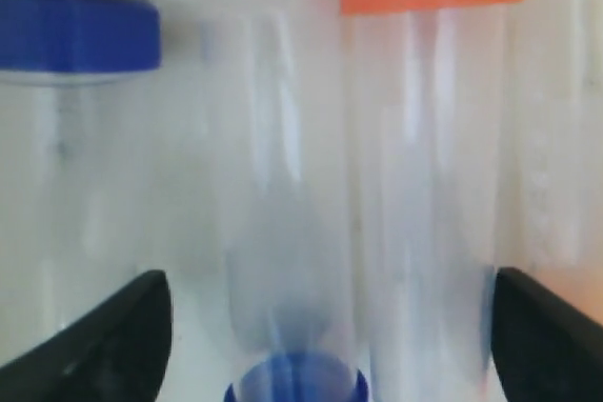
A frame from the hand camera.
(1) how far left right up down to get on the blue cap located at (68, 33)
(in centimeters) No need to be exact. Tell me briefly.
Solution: Roughly 4 centimeters to the left and 6 centimeters up.
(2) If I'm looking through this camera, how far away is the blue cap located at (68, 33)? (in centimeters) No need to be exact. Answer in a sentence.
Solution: Its depth is about 8 centimeters.
